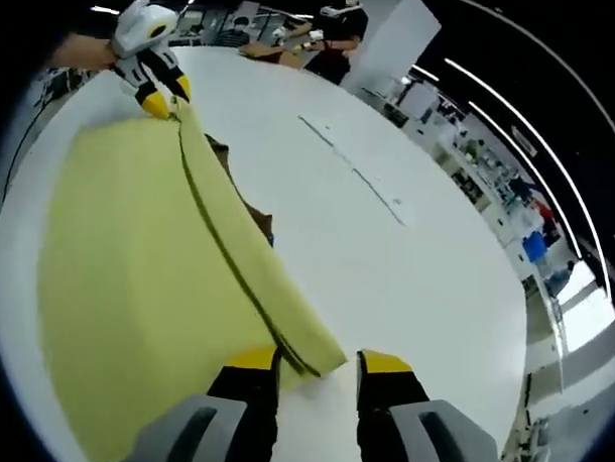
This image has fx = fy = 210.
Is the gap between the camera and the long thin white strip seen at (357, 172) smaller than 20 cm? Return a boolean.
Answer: False
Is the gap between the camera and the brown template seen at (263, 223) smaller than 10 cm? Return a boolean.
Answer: False
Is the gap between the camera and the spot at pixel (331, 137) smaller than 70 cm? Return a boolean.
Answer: True
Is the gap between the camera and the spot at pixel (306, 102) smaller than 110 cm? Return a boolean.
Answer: True
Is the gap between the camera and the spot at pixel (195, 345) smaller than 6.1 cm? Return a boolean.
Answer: False
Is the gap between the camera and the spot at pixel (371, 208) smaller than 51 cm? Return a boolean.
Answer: True
